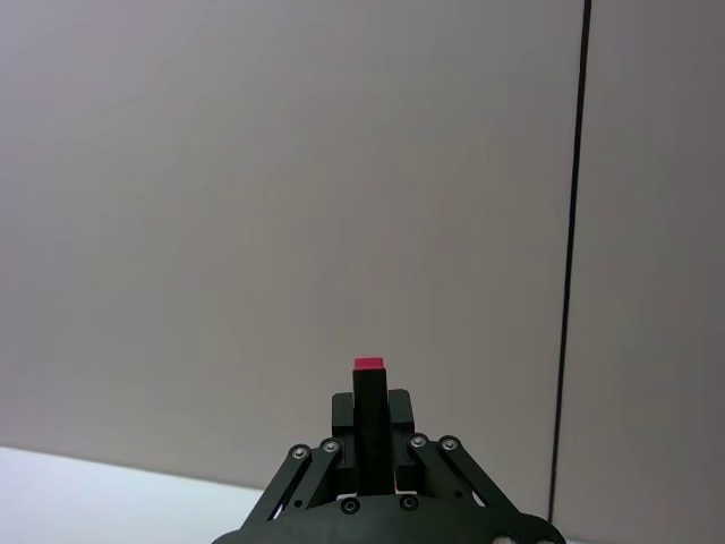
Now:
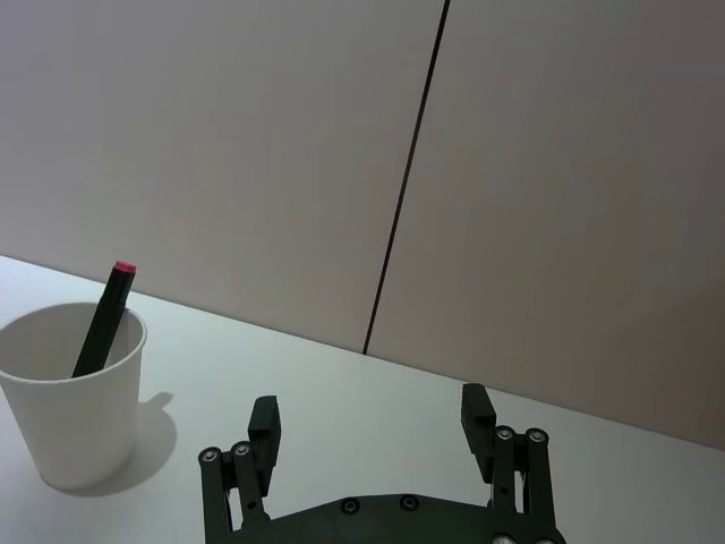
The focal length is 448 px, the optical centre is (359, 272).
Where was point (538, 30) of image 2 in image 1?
[718, 106]
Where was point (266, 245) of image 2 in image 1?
hidden
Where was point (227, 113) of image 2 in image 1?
[330, 274]
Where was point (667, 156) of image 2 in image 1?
out of view
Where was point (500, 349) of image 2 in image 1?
out of view
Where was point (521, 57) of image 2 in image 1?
[698, 143]
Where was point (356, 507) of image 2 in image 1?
on the gripper
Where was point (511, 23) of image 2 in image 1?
[675, 107]
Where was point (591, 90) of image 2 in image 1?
out of view
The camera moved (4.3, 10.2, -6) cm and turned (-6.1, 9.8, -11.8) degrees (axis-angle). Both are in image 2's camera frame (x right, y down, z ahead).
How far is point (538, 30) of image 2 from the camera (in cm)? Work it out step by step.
Same point in image 1: (718, 106)
Lens distortion: small
Without the rotation = (718, 106) rotated by (6.1, -9.8, 11.8) degrees = (644, 138)
Disparity in y = 138 − 30 = 108 px
Pixels from centre = 138 − 272 = -134 px
Depth = (focal length × move down − pixels from centre × move ahead) ÷ disparity = (448 × 10.2 − (-134) × (-6)) ÷ 108 = (4569.6 − 804) ÷ 108 = 3765.6 ÷ 108 = 34.9 cm
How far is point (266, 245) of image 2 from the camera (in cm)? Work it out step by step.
Same point in image 1: hidden, so can't triangulate
Estimated depth ≈ 48.4 cm
